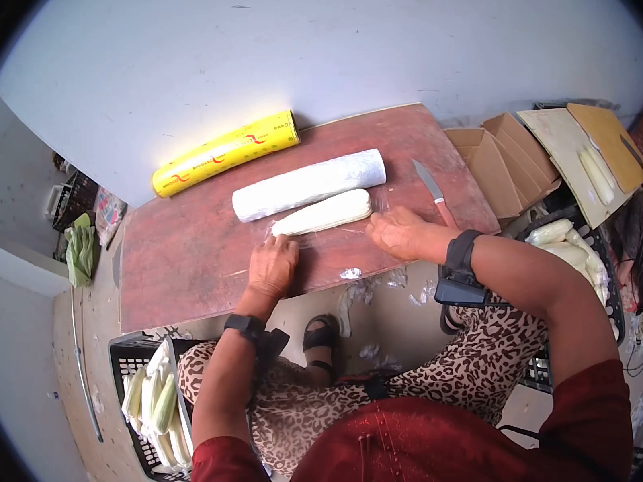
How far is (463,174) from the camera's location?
17.97 inches

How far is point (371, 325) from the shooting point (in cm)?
65.7

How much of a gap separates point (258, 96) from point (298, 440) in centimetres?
68.7

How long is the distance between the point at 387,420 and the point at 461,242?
0.807 ft

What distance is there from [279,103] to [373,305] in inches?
23.23

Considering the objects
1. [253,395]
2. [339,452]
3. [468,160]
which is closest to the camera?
[339,452]

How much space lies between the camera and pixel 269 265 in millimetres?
389

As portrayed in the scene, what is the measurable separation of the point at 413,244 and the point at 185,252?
0.50 metres

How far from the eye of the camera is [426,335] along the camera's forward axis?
60.7cm

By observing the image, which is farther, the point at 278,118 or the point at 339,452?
the point at 278,118

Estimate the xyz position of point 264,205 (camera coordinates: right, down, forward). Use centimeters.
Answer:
(-11.3, -7.0, 47.7)

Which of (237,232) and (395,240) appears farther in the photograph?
(237,232)

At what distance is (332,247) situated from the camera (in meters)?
0.46

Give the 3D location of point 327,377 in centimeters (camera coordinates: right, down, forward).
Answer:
(1.3, 34.7, 55.9)

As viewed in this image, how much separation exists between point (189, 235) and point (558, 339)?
693 mm

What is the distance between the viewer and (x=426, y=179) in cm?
46.6

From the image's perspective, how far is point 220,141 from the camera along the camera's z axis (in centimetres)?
50.9

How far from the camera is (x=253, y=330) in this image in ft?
1.05

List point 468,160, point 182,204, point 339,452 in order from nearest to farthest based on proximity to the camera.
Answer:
point 339,452
point 182,204
point 468,160

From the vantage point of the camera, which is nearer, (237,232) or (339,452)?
(339,452)

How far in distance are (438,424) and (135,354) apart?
91.4 cm

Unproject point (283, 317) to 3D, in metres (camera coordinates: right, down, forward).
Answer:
(-0.118, 0.233, 0.727)

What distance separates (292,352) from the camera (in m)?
0.66
